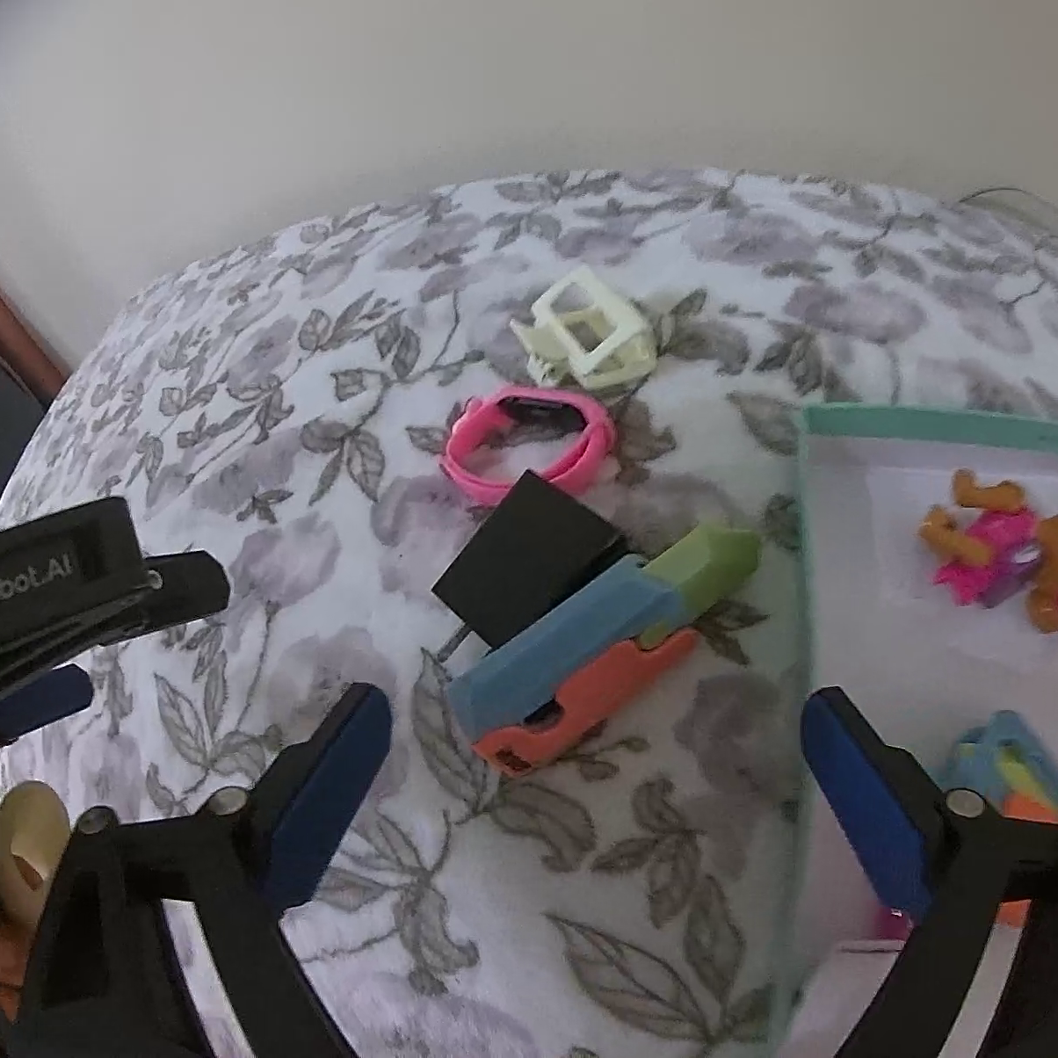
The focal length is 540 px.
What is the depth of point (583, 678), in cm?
13.8
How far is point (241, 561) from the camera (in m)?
0.22
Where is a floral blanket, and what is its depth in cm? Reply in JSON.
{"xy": [317, 461], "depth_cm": 23.6}
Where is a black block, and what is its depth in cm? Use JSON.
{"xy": [529, 571], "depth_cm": 15.7}
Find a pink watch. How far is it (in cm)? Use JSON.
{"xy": [529, 442], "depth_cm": 21.6}
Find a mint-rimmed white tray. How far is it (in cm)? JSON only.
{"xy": [1021, 435], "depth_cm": 15.0}
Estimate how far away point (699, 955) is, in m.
0.12
